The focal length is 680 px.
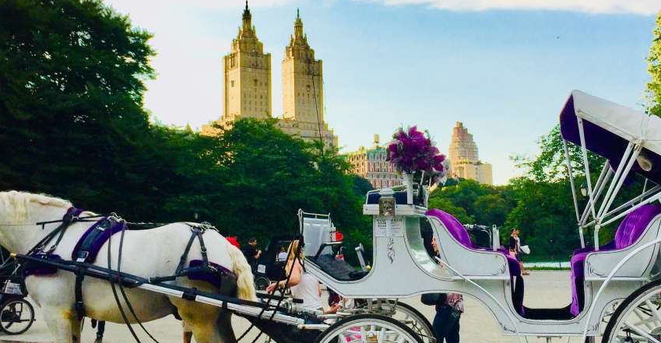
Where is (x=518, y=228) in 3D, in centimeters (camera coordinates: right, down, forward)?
(1343, 405, 4757)

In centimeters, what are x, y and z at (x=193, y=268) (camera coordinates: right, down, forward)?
(-120, 85, 594)

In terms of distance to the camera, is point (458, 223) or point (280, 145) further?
point (280, 145)

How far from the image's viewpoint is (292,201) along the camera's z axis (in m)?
36.9

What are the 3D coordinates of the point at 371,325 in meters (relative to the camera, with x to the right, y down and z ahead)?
(0.33, 1.25, 5.41)

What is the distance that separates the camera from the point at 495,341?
11.6 m

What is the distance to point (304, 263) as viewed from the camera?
5915mm

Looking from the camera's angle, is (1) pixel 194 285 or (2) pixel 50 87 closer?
(1) pixel 194 285

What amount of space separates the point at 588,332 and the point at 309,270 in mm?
2386

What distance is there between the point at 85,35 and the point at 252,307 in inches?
1209

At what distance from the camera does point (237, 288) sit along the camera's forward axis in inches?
245

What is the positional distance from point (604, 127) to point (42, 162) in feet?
90.5

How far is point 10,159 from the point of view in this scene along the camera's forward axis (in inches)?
1133

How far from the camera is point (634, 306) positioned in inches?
196

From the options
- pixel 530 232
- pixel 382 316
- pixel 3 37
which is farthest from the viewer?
pixel 530 232

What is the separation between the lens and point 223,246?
20.7 ft

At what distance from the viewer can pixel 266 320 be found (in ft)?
19.2

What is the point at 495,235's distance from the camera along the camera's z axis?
6.86m

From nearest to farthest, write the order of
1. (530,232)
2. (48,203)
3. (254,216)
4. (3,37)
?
(48,203) → (3,37) → (254,216) → (530,232)

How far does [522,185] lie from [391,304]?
31.1 metres

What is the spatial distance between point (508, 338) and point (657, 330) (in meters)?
6.12

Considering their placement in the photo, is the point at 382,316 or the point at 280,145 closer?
the point at 382,316

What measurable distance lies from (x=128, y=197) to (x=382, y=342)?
2808 cm
